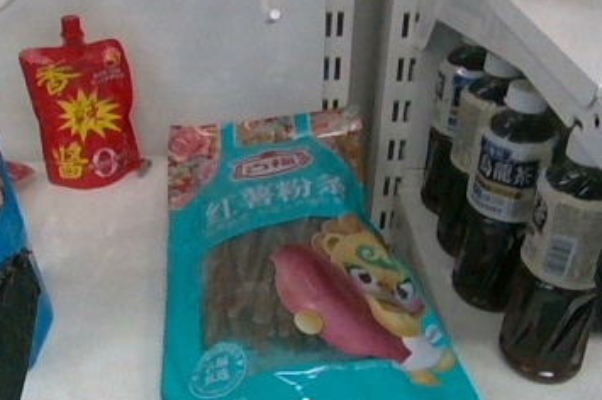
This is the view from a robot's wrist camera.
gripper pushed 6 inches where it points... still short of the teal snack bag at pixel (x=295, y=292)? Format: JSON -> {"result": true}
